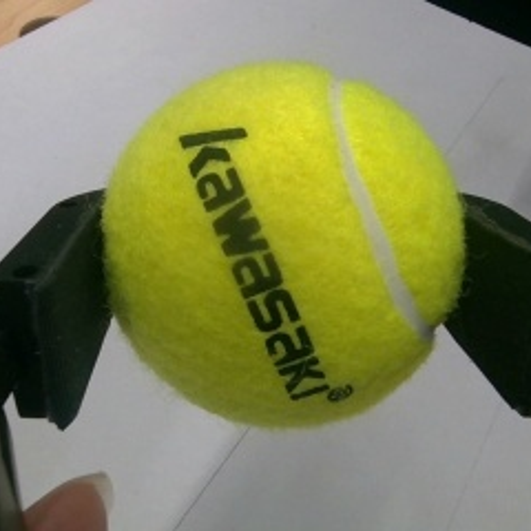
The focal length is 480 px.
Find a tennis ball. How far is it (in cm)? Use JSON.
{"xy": [284, 237], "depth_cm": 7.6}
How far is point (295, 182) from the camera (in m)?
0.075
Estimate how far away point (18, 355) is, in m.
0.079
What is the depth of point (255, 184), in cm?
7.6
